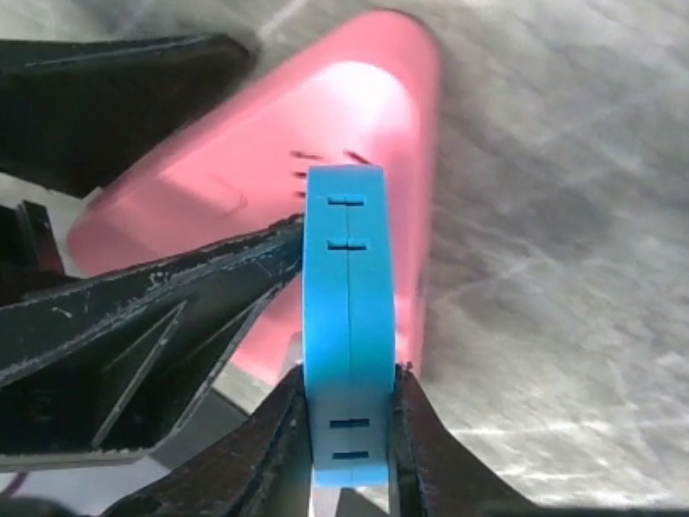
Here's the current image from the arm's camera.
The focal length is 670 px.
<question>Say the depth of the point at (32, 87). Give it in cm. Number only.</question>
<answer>18.1</answer>
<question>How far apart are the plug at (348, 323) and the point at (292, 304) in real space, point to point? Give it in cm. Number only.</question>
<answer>10.0</answer>
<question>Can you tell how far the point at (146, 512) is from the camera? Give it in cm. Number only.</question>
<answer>6.9</answer>
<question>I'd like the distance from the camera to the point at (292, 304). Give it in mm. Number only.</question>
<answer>215</answer>
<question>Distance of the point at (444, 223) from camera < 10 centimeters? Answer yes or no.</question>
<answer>no</answer>
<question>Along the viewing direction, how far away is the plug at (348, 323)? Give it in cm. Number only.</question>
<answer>11.7</answer>
